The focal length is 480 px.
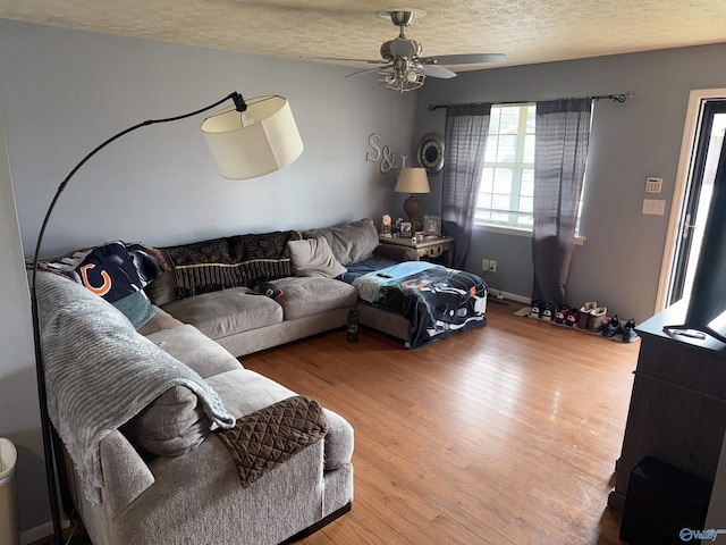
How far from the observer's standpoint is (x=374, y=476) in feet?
8.01

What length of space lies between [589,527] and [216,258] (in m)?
3.12

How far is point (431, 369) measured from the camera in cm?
362

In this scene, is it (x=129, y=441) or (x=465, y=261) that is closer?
(x=129, y=441)

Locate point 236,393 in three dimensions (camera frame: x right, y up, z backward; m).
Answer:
(-0.59, -0.56, -2.26)

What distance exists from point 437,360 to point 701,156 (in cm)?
270

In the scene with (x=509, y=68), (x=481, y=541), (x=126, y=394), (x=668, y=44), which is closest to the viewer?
(x=126, y=394)

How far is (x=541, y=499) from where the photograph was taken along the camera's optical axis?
90.4 inches

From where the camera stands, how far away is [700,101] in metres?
3.79

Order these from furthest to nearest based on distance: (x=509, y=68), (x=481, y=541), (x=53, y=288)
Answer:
1. (x=509, y=68)
2. (x=53, y=288)
3. (x=481, y=541)

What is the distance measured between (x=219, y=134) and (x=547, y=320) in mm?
3961

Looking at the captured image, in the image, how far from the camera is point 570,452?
2.66 metres

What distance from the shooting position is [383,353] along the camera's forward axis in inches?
152

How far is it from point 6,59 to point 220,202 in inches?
69.0

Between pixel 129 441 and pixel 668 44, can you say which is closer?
pixel 129 441

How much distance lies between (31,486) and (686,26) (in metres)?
4.33

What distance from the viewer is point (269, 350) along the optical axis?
12.8ft

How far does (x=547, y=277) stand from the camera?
4777 mm

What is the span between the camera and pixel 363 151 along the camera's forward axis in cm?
539

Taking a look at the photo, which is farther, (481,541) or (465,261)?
(465,261)

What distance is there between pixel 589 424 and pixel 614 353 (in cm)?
125

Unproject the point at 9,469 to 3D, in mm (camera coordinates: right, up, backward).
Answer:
(-1226, -683, -1682)

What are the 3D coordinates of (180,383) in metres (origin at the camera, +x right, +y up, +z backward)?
(-0.60, -0.37, -1.61)
